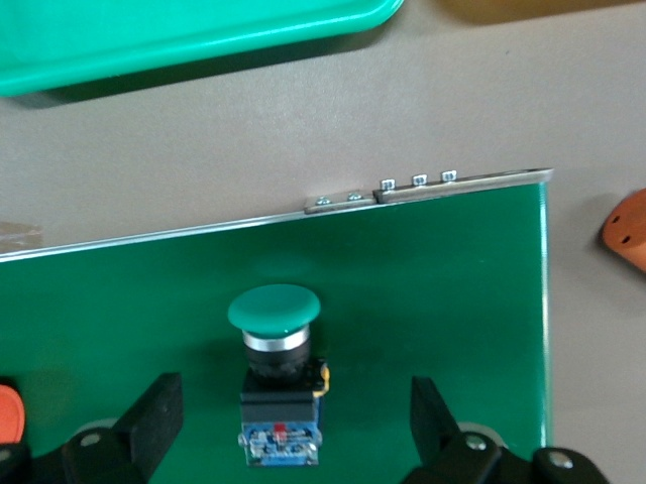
The actual distance between the green-capped button near (275, 307) and the green tray near (151, 39) is close to 17.2 centimeters.
Along the viewing axis, the green tray near (151, 39) lies beyond the green-capped button near (275, 307) by 4.6 centimeters.
From the camera's viewpoint, the closer of the point at (204, 235) and the point at (448, 114) is the point at (204, 235).
As the crow flies, the point at (229, 173) to the point at (493, 143) is 16.2 centimeters.
For the point at (87, 463) versus the point at (149, 368), the deeper object is the point at (149, 368).
